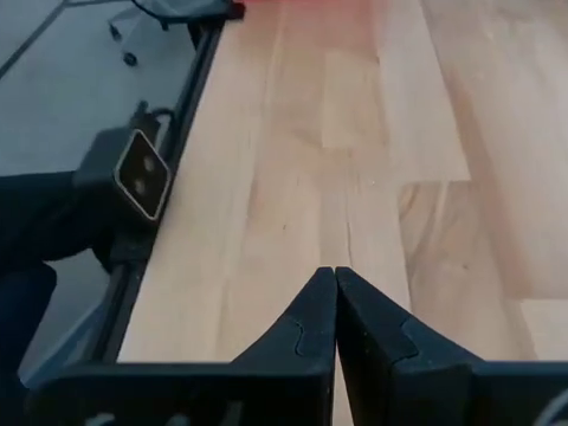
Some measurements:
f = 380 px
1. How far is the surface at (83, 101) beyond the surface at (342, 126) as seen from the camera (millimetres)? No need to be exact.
1596 mm.
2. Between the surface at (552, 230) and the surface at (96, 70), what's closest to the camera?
The surface at (552, 230).
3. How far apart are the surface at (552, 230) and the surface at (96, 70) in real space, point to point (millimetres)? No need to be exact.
2282 mm.
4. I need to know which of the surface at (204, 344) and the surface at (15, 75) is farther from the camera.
The surface at (15, 75).
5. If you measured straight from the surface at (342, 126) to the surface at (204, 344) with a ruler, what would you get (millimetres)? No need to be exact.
174 mm.
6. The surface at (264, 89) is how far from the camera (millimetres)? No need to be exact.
321 mm.
